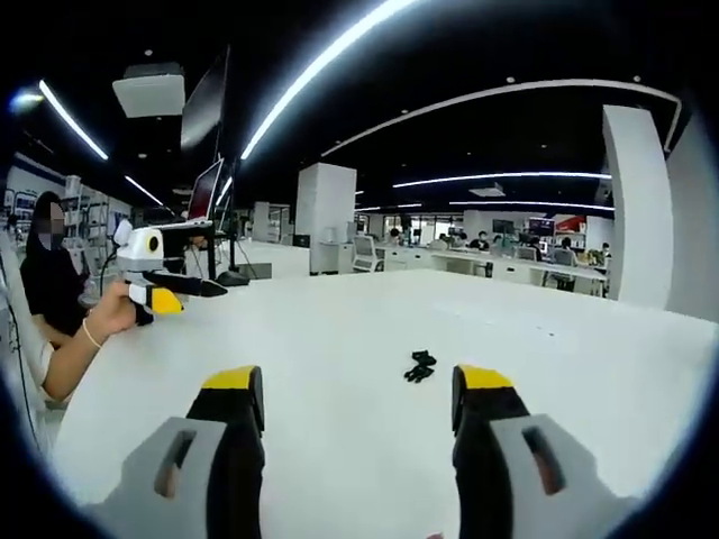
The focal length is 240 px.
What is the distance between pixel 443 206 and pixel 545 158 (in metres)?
2.802

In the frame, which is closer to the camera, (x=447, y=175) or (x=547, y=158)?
(x=547, y=158)

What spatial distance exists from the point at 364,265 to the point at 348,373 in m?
3.300

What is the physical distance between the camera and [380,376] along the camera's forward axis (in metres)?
0.222

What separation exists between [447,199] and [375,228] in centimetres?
193.6

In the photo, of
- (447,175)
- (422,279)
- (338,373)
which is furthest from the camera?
(447,175)

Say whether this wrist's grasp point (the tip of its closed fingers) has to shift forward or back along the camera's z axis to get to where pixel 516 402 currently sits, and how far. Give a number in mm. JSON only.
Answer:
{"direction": "back", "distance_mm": 63}

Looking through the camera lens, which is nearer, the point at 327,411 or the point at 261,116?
the point at 327,411

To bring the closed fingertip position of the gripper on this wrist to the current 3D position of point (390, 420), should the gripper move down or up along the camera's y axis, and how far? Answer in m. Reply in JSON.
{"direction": "down", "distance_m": 0.064}

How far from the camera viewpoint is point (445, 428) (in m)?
0.142

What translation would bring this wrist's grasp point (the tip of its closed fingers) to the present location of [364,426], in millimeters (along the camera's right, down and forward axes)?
(-7, 64, 22)

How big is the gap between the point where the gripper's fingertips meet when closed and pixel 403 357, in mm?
150

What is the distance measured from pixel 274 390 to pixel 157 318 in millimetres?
292

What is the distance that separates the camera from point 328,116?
3.033 m

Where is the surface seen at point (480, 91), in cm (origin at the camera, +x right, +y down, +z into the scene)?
(140.9, -204.1, 189.9)

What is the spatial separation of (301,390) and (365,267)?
10.861 ft

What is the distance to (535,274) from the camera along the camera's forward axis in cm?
201.9

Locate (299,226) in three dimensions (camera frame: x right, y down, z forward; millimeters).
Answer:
(-1391, -978, 5418)

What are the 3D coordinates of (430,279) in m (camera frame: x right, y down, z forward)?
(0.266, 0.042, 0.845)

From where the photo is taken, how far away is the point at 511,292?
2.021ft

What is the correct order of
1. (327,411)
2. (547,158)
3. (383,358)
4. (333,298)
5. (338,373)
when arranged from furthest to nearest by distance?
(547,158) > (333,298) > (383,358) > (338,373) > (327,411)

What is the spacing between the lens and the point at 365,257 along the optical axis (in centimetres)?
350.7

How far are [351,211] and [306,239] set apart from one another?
1.215 metres

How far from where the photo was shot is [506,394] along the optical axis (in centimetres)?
7.2

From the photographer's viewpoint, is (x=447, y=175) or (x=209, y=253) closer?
(x=209, y=253)

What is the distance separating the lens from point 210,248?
88.0cm

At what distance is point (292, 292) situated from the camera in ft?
1.841
